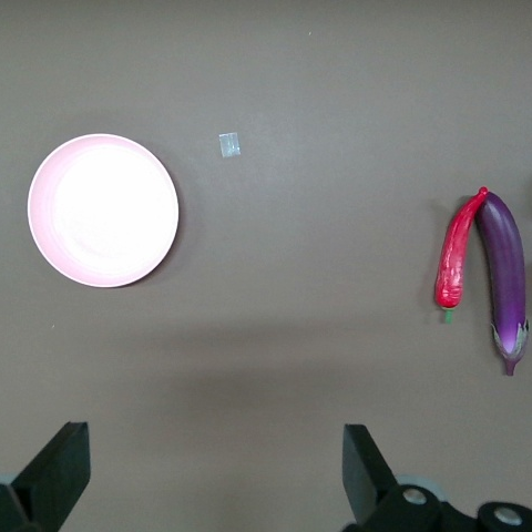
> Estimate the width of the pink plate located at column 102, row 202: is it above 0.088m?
yes
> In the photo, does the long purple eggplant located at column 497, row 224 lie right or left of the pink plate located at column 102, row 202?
right
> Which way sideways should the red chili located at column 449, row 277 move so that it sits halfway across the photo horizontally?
left
